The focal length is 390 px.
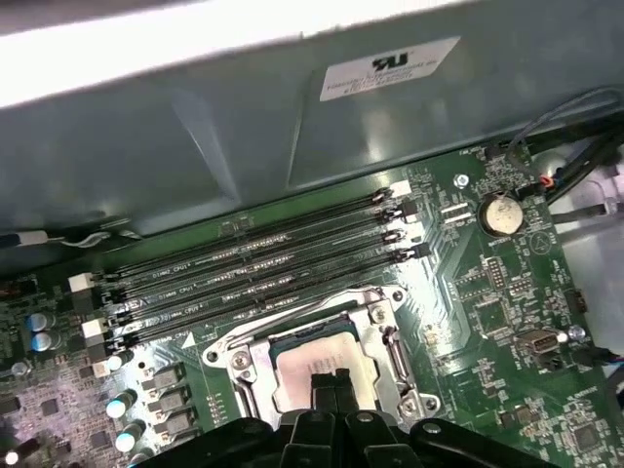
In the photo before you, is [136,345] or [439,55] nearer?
[439,55]

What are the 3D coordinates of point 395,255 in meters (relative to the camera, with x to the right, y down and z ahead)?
(0.042, 0.009, 0.192)

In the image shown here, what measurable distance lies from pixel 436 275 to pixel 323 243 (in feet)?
0.20

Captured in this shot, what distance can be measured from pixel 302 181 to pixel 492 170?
0.346ft

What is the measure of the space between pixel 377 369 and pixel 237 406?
6.8 cm

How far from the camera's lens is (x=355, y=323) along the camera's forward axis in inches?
7.23

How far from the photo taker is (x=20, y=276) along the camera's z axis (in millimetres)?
176

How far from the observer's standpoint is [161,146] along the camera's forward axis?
9.3 centimetres

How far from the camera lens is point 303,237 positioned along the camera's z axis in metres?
0.19

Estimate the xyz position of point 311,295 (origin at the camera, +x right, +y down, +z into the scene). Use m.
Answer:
(0.001, 0.028, 0.188)

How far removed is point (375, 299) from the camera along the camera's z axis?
18.9cm

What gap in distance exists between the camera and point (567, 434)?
0.20 meters

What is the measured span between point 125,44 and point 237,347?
157mm

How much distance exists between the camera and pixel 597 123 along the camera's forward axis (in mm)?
231

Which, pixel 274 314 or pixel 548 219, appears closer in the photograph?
pixel 274 314

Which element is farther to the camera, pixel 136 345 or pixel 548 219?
pixel 548 219

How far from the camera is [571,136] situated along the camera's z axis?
229mm

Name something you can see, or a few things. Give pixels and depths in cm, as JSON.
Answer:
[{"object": "thin metal locking lever", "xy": [292, 314], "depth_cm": 18.5}, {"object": "cpu cover", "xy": [389, 353], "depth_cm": 18.5}, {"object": "coin battery", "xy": [500, 214], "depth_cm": 19.8}]
